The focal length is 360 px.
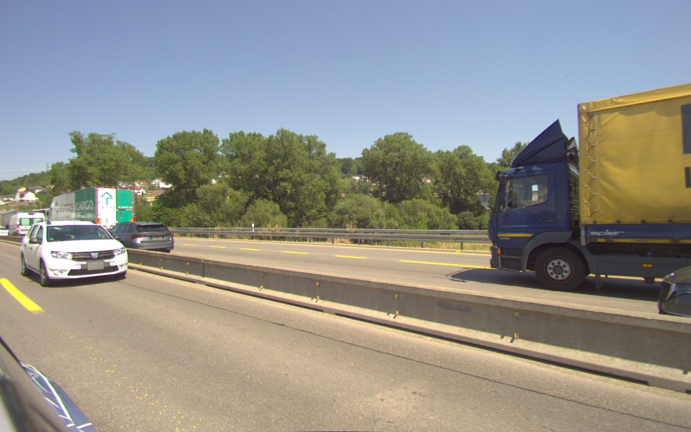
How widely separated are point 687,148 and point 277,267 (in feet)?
30.6

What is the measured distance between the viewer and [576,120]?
23.1ft

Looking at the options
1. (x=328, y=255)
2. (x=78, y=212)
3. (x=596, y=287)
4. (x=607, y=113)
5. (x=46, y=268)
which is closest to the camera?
(x=607, y=113)

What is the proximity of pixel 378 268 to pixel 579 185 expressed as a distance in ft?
17.6

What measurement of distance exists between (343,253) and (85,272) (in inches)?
348

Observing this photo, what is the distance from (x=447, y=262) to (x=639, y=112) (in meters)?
6.38

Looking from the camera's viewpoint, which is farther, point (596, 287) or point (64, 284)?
point (64, 284)

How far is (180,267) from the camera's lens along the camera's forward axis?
29.3 feet

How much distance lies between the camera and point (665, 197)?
602 centimetres

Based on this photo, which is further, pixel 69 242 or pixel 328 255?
pixel 328 255

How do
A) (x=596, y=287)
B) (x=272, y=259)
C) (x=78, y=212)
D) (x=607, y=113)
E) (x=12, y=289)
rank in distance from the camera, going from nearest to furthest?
1. (x=607, y=113)
2. (x=596, y=287)
3. (x=12, y=289)
4. (x=272, y=259)
5. (x=78, y=212)

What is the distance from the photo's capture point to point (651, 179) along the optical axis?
20.1 ft

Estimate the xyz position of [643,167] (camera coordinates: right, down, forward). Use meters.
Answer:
(5.24, -0.79, 6.20)

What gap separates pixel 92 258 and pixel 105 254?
0.46m

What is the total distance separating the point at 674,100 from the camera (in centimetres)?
596

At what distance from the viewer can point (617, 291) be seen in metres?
6.71

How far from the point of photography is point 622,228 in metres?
6.31

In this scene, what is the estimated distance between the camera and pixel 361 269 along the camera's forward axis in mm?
10196

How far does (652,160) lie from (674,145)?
0.35 metres

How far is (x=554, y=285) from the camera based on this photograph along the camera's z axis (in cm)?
744

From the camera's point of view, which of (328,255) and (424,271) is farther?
(328,255)

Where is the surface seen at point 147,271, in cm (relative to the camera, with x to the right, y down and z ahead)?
(-544, 155, 1012)

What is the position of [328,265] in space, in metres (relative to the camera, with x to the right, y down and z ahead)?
(-0.37, 1.52, 11.18)
